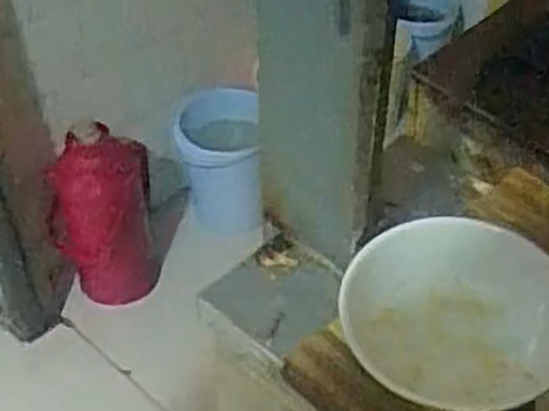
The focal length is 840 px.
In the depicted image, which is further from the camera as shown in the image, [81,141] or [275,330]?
[81,141]

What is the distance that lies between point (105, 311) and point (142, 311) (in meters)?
0.071

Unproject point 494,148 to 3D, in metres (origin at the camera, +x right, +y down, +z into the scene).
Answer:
(0.216, -0.056, 0.815)

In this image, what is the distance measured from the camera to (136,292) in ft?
5.719

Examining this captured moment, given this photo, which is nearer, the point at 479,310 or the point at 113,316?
the point at 479,310

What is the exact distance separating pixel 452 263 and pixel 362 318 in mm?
86

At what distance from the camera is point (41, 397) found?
5.414ft

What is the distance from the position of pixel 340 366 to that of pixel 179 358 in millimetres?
1103

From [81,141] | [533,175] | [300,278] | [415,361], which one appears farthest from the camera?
[81,141]

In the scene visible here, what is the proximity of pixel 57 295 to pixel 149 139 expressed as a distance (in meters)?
0.441

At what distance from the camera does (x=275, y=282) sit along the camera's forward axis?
0.702 metres

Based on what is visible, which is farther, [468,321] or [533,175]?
[533,175]

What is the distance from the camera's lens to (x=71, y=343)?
1.674 m

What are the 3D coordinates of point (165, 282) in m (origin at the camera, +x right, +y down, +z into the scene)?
(-0.212, 0.151, 1.687)

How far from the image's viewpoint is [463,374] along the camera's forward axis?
590mm

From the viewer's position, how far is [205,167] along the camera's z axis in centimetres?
179.3

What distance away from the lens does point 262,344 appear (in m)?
0.650

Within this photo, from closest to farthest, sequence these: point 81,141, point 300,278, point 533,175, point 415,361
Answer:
point 415,361 → point 300,278 → point 533,175 → point 81,141

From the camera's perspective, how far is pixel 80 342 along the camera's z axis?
167.8cm

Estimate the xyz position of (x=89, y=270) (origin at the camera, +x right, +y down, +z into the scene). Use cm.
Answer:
(-36.2, 13.0, 171.8)

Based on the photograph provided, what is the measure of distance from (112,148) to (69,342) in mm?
382

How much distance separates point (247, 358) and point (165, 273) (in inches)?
41.44

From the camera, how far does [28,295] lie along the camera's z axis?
1.676 metres
